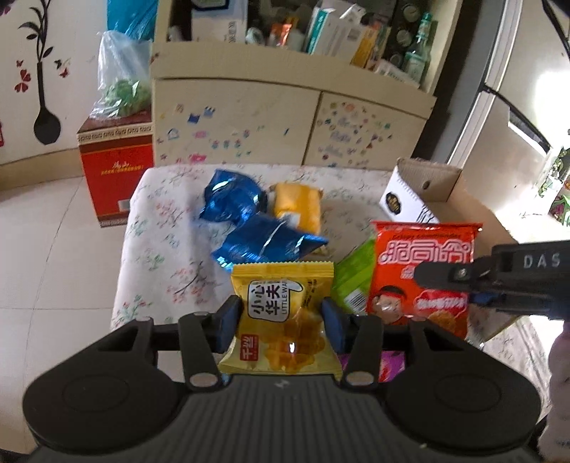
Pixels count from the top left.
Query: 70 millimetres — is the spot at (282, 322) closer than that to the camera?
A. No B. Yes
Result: A
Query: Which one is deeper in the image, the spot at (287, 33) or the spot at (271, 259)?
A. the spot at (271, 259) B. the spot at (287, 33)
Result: B
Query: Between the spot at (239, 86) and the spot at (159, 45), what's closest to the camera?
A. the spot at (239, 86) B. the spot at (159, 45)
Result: B
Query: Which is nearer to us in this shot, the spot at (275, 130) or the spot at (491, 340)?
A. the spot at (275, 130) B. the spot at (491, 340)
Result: B
